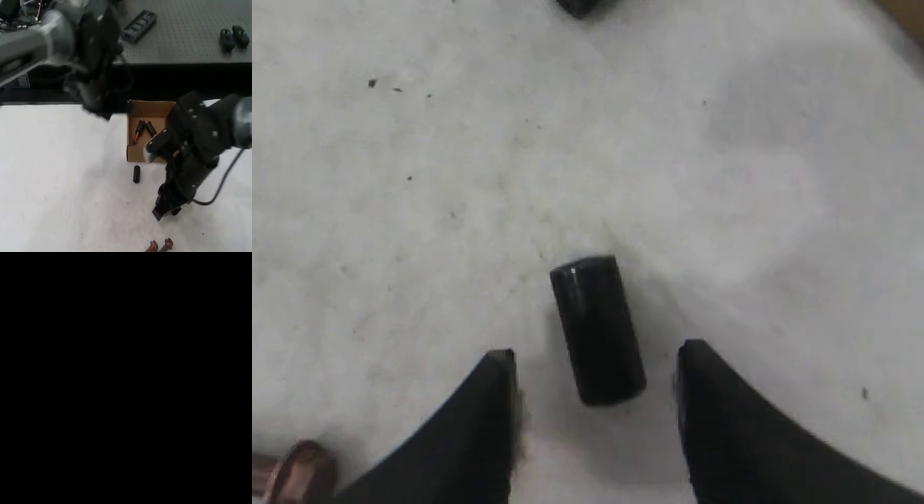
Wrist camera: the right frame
Which of pixel (725, 389) and pixel (487, 258) is at the front, depth-wise?
Answer:
Pixel (725, 389) is nearer.
What's the distance to the white cloth at (410, 211) from the camera position?
Answer:
I'd say 146 mm.
What's the distance to pixel (388, 186) from the camera position?
Answer:
Looks like 146 mm.
How far from the camera would you say pixel (775, 443) is?
Answer:
About 78 mm from the camera.
